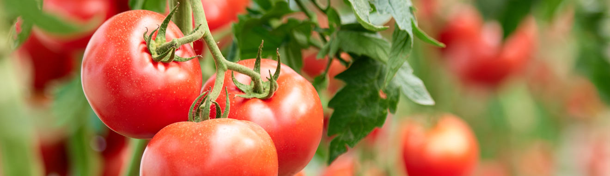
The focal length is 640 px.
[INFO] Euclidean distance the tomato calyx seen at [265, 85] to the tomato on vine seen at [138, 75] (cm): 7
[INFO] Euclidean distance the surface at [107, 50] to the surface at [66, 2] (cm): 22
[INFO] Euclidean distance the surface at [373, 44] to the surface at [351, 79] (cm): 3
